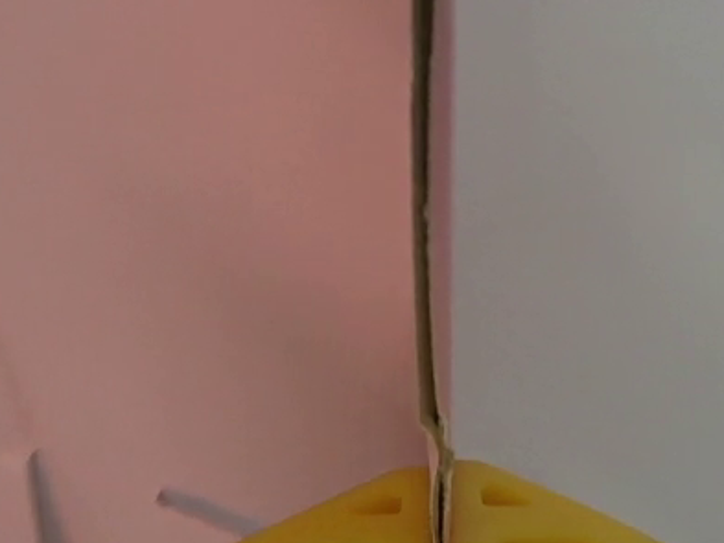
| camera distance point (220, 269) minus point (476, 486) | 4.4 inches |
| distance point (476, 486) to point (212, 311) | 4.8 inches |
| point (572, 129) distance to camera | 8.8 inches |
| nearer to lens (point (212, 311) / point (721, 80)) | point (212, 311) |
| depth reading for point (579, 214) | 8.6 inches |
